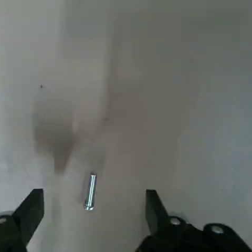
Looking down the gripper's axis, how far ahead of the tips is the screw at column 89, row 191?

About 2.7 centimetres, forward only.

